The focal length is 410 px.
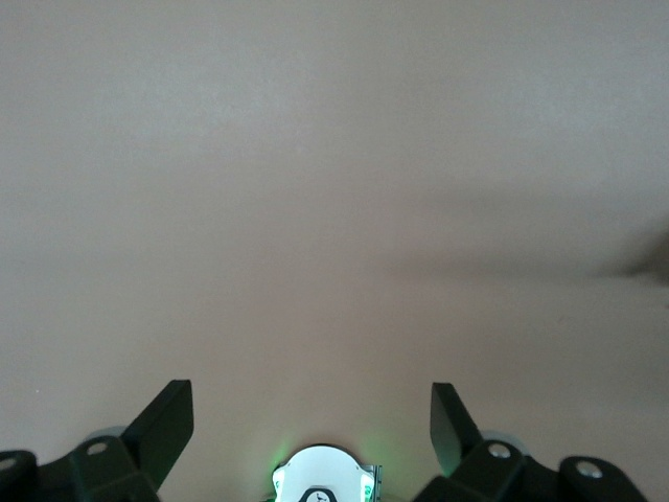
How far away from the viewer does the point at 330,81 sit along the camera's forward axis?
55.4cm

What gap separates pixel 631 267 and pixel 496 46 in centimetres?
38.3

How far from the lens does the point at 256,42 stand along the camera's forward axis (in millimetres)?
544

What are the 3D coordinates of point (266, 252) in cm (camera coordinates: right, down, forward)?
(-11.0, -0.4, 62.3)

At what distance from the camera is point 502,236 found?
602mm

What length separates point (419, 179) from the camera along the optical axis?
0.585 m

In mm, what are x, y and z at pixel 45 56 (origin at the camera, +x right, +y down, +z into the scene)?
(-407, -277, 561)

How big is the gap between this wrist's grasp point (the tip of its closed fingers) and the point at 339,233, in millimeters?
456

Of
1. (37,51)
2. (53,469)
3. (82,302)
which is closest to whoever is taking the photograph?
(53,469)

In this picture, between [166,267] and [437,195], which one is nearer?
[437,195]

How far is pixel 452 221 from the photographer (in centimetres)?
59.9

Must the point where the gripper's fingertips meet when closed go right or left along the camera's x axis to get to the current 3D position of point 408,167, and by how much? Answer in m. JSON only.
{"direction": "right", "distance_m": 0.111}

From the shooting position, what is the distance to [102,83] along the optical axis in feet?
1.856

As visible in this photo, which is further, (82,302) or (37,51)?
(82,302)

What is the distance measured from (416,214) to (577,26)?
31.8 centimetres

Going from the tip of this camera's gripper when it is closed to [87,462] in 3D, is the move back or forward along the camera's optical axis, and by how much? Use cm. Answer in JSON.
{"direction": "back", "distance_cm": 6.5}

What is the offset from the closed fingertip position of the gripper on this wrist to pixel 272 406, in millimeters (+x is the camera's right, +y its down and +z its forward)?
(-103, 198, 534)

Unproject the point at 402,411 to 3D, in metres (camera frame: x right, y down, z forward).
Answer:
(0.111, 0.266, 0.688)

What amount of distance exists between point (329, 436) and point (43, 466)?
2.173 ft

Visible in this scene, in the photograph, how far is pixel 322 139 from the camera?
0.575 metres

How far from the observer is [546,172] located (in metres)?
0.574

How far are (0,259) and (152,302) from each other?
25.2cm

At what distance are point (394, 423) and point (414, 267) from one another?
282 mm

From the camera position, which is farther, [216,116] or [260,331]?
[260,331]

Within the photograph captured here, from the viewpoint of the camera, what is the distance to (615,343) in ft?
2.092

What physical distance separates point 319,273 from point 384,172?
181 millimetres

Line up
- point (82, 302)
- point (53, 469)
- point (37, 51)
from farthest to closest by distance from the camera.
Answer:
point (82, 302), point (37, 51), point (53, 469)
